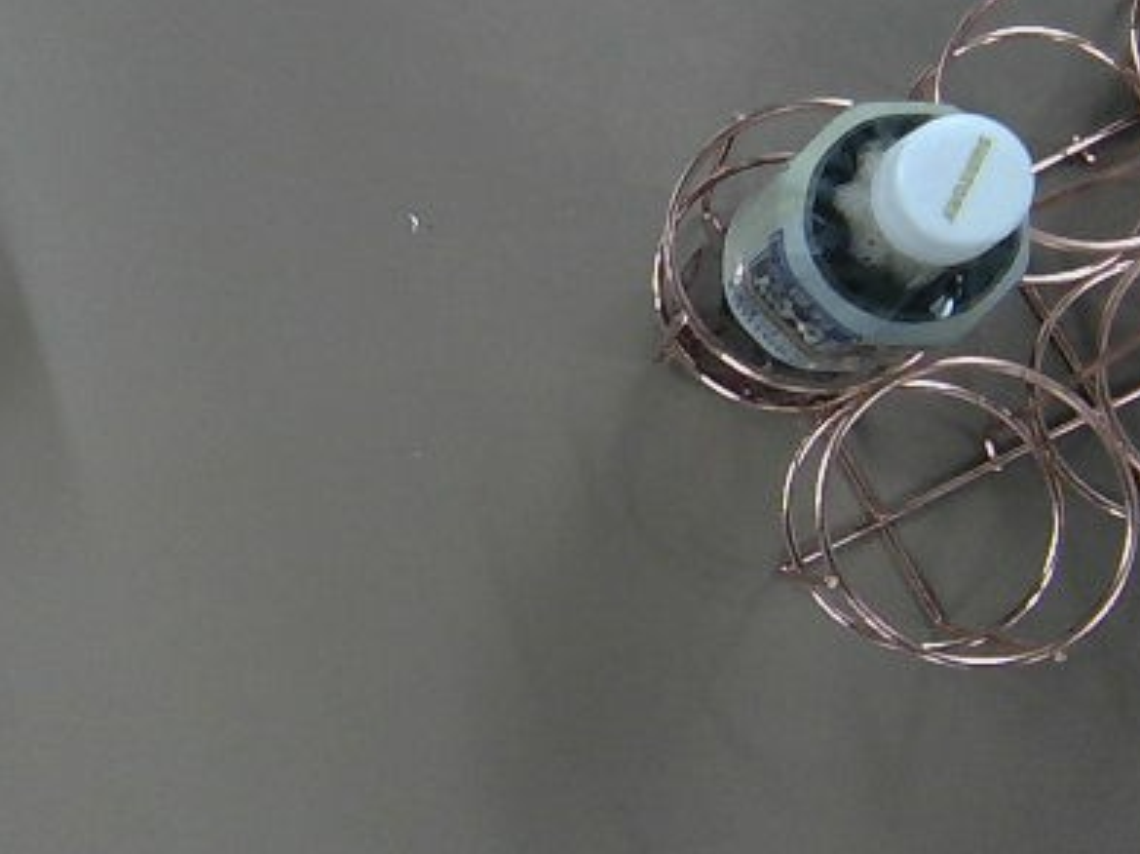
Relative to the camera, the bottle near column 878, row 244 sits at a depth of 308 mm.
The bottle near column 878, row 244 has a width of 59 mm.
